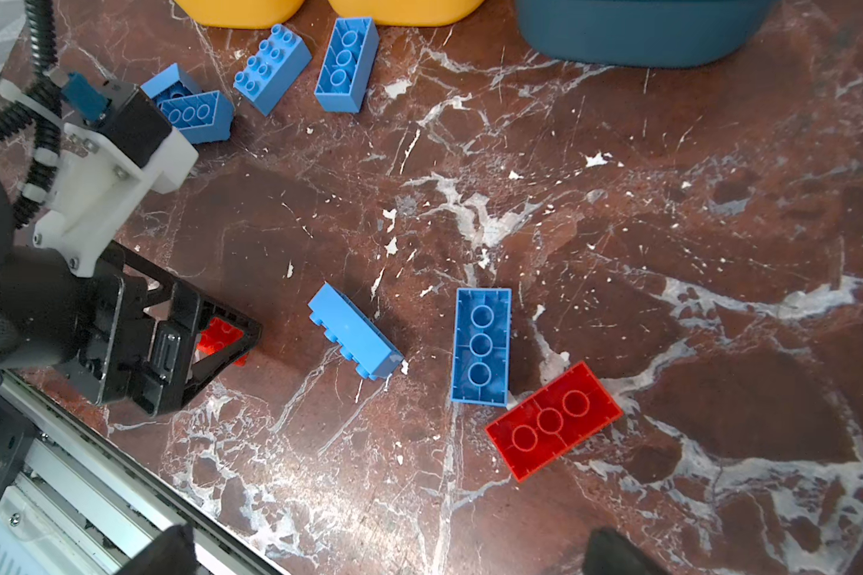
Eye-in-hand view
**Question:** If someone wrongly assumed the red lego near (x=573, y=406) and the blue lego near (x=349, y=58) were equally far from the camera, would they overestimate or underestimate how big the blue lego near (x=349, y=58) is compared with the red lego near (x=573, y=406)?
**Answer:** underestimate

**Question:** Is pulling the blue lego near (x=349, y=58) to the left in the photo a way to move it away from the red lego near (x=573, y=406)?
**Answer:** yes

**Question:** To guard the blue brick near (x=479, y=375) against a sideways collision with the blue lego near (x=349, y=58), on which side of the blue brick near (x=479, y=375) should a bumper go, right or left?
**Answer:** left

